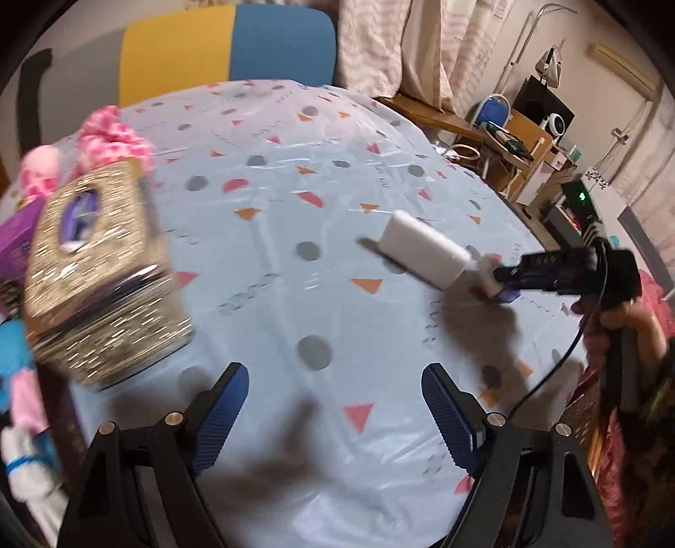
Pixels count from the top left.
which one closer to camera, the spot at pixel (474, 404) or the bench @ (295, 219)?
spot at pixel (474, 404)
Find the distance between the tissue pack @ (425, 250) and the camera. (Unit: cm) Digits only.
26.3
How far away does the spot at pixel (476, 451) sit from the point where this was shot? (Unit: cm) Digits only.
6.0
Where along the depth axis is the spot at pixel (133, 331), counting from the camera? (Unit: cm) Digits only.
12.7
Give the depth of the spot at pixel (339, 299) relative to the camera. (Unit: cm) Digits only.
25.1
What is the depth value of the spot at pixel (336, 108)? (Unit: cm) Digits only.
45.4
